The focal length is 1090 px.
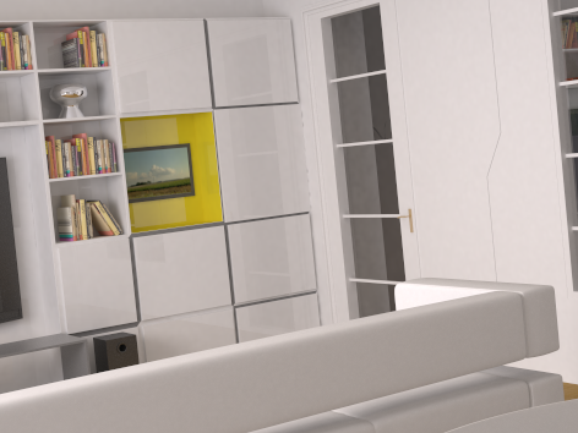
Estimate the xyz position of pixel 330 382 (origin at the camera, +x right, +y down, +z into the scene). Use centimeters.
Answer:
(14, 55, 364)

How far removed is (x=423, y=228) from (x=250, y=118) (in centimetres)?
162

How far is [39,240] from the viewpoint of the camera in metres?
7.29

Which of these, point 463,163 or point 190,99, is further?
point 190,99

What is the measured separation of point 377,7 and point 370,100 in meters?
0.77

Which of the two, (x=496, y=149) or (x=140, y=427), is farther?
(x=496, y=149)

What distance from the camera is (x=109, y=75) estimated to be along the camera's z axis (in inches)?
291

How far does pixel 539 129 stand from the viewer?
6156 millimetres

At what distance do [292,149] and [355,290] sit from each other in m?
1.15

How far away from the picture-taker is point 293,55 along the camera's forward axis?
8121mm

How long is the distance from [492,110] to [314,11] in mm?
1933

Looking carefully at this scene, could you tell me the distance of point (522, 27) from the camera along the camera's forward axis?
617 cm

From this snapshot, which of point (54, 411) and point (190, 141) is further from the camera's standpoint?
point (190, 141)

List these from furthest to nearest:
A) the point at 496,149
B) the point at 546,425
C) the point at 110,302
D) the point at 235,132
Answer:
the point at 235,132 > the point at 110,302 > the point at 496,149 > the point at 546,425

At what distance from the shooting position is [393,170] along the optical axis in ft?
29.3

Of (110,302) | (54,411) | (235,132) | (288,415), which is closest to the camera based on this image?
(54,411)

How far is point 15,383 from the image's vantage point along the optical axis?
7.27 metres

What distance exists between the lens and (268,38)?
315 inches

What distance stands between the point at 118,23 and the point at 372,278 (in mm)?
2715

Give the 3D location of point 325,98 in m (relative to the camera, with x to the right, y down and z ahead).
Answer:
(0.26, -0.86, 7.87)

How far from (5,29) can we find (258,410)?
4386 millimetres

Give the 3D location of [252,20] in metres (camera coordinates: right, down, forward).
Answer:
(-0.26, -1.44, 7.93)

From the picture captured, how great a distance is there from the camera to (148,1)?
25.9ft
